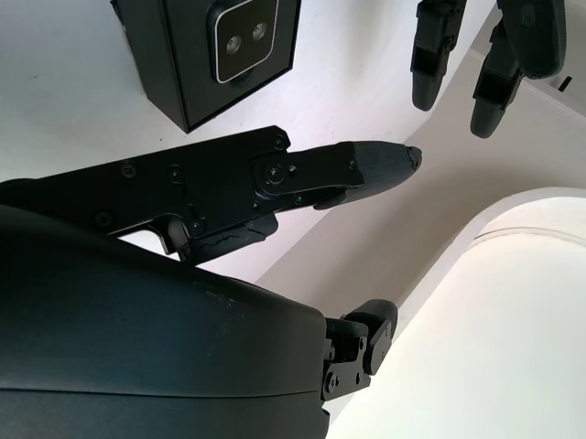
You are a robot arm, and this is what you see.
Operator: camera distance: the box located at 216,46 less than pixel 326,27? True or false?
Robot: True
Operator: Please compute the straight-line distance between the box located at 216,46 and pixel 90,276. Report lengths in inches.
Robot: Close to 5.1 inches.
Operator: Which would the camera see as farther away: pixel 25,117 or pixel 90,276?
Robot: Pixel 25,117 is the more distant one.
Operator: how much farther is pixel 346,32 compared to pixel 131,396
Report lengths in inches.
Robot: Pixel 346,32 is farther by 10.4 inches.
